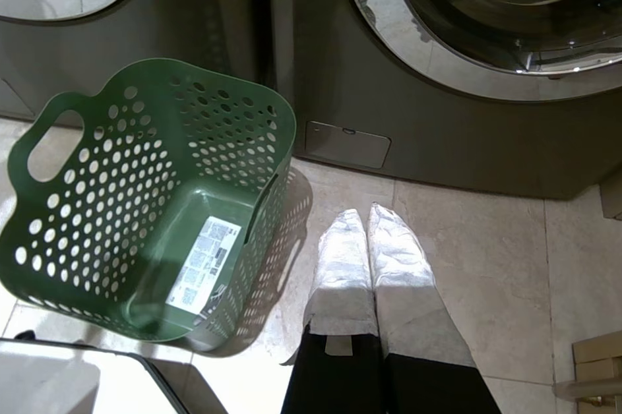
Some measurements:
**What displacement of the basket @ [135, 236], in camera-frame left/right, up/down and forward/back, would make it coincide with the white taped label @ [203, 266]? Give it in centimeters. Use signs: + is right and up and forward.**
(10.5, -5.8, 6.2)

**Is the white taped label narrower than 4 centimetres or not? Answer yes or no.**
No.

